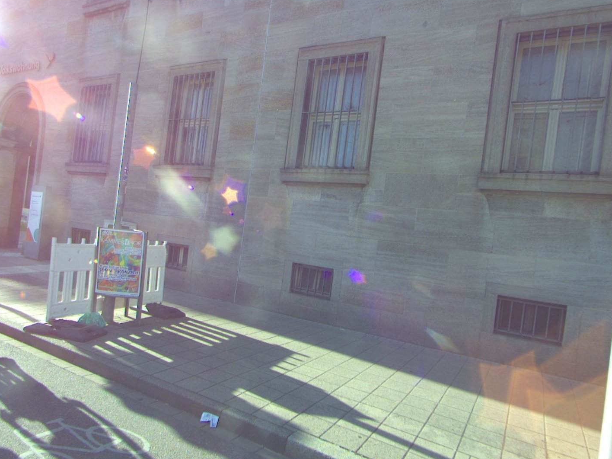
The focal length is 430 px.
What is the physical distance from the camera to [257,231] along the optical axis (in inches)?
322

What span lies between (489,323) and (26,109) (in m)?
14.5

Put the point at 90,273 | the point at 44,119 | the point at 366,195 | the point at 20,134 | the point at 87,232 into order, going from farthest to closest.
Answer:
the point at 20,134
the point at 44,119
the point at 87,232
the point at 366,195
the point at 90,273

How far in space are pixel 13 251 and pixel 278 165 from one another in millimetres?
10102

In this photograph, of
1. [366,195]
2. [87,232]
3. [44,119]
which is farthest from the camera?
[44,119]

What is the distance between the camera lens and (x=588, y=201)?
589 cm

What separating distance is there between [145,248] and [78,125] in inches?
280

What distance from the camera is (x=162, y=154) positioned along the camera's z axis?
9.45m

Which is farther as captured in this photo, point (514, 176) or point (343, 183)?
point (343, 183)

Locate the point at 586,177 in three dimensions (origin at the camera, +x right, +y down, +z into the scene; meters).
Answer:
(3.58, -0.63, 5.80)

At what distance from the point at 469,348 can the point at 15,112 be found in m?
14.5

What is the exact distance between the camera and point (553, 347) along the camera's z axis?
591 centimetres

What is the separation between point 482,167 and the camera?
6.49 meters

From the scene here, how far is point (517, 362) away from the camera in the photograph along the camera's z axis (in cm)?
604

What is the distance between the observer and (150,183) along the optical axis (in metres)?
9.63

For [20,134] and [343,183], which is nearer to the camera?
[343,183]

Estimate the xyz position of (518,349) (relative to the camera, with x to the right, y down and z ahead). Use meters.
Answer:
(2.90, 1.59, 6.05)

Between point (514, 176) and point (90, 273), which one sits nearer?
point (90, 273)

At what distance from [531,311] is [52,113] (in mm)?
12320

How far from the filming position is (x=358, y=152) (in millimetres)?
7340

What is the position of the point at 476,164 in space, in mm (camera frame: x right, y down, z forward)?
(2498, -922, 6558)

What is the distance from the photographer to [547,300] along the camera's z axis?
597cm

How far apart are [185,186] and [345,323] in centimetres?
448
